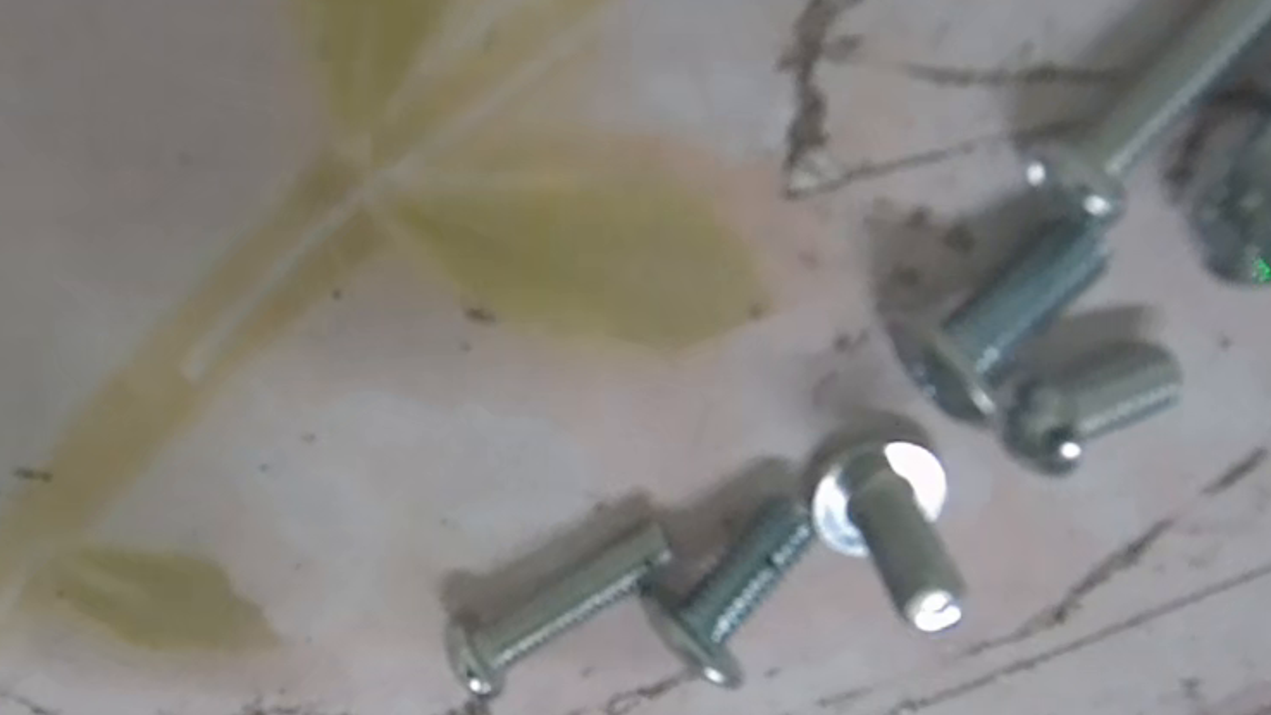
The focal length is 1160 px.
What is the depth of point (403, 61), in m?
0.081
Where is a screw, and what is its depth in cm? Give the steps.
Position in the image: (603, 578)
Edges: (451, 666), (671, 555)
Apparent size = √((671 - 451)² + (666 - 555)²) = 246 px
Real size ≈ 2.4 cm
Distance from the camera = focal length × real size / apparent size = 1160 × 2.4 / 246 = 11.3 cm
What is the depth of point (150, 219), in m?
0.087
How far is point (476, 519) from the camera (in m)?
0.104
